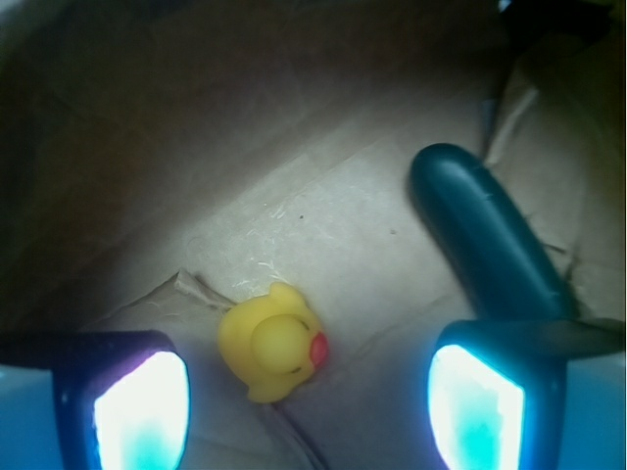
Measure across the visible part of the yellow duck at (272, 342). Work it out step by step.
Physical size ≈ 3.3 cm
Edge pixels: (246, 300), (299, 384)
Size in the image = √((299 - 246)² + (384 - 300)²) = 99 px
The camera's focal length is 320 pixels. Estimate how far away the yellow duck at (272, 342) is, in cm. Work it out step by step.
Depth = focal length × physical size / size in the image = 320 × 3.3 / 99 = 10.7 cm
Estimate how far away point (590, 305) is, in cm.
10.5
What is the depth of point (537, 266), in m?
0.092
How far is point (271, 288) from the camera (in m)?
0.117
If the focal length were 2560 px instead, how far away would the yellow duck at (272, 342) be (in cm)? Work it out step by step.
Depth = focal length × physical size / size in the image = 2560 × 3.3 / 99 = 85.3 cm
